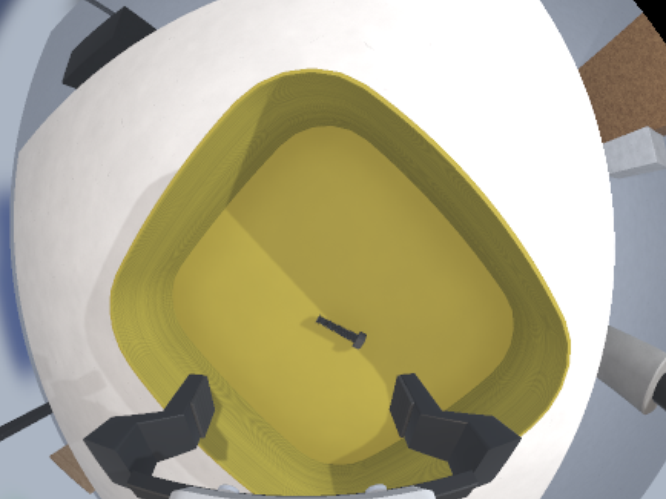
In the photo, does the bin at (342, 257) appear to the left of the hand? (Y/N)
N
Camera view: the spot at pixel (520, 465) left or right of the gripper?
Right!
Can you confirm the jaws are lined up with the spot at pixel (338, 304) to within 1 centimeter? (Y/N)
N
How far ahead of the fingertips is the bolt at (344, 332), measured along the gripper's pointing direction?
Approx. 98 millimeters.
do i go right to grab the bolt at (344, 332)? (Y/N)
Y
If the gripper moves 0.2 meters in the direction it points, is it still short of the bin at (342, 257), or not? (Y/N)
N
